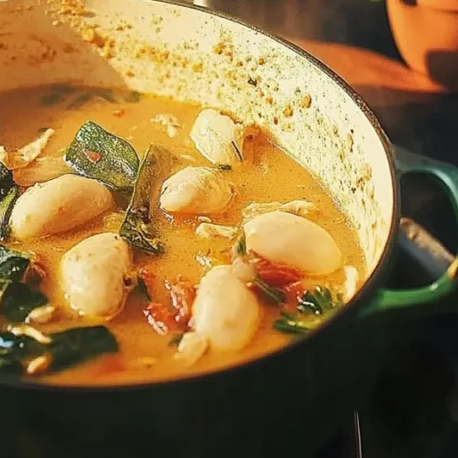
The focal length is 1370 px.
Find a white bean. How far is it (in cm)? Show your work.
Location: (59, 206)
Endpoints: (10, 222), (109, 190)
Size in pixels = sqrt((109 - 10)^2 + (222 - 190)^2) = 104 px
True size: about 4.4 cm
Distance from the camera = focal length * true size / size in pixels = 1370 * 4.4 / 104 = 58.0 cm
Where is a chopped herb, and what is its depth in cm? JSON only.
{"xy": [28, 347], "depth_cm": 51.7}
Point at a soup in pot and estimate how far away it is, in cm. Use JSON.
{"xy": [79, 236], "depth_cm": 58.1}
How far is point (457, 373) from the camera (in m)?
0.578
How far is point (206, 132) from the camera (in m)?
0.641
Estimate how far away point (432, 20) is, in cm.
67.2
